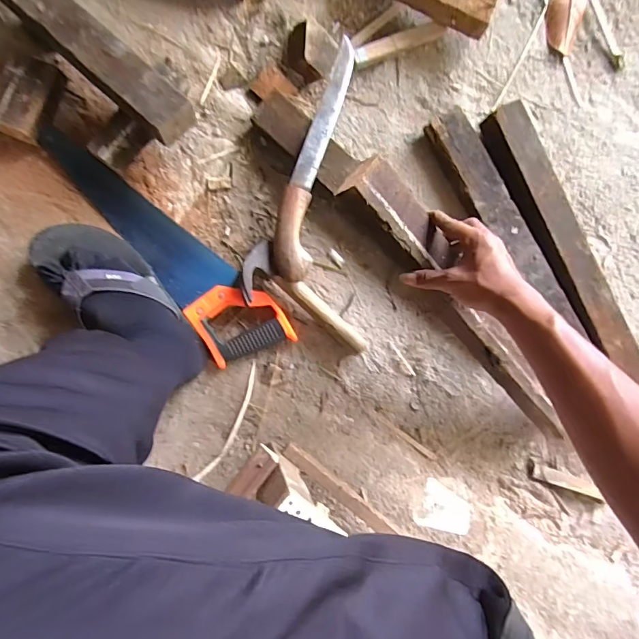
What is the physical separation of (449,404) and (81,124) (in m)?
0.69

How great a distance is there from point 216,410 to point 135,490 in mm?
397

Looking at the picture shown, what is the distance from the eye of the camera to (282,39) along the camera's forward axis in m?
0.69

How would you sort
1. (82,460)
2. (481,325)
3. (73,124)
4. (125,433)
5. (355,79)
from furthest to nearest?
(355,79) → (73,124) → (481,325) → (125,433) → (82,460)

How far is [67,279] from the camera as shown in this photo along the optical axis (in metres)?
0.57

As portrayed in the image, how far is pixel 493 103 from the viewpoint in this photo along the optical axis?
745 mm

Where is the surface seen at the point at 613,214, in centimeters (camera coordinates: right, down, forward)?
(49.6, -17.8, 75.1)

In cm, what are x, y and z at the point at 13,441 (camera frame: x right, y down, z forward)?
(-15.4, 6.2, 22.4)

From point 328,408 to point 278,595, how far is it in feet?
1.46

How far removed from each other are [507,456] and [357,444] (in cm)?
25.1

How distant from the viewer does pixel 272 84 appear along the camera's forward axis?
0.68 meters

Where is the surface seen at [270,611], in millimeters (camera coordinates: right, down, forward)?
(-25, 152, 231)

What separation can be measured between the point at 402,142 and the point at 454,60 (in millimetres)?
175

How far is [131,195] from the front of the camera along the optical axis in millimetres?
637

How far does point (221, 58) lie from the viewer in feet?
2.21

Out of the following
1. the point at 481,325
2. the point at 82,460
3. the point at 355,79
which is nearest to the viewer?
the point at 82,460

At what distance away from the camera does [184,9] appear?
667mm

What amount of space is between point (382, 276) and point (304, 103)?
0.988ft

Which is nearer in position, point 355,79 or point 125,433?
point 125,433

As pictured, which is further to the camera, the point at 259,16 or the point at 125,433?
the point at 259,16

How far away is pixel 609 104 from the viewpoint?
0.77 meters

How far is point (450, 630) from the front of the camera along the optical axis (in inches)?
11.61

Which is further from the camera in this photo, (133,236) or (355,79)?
(355,79)
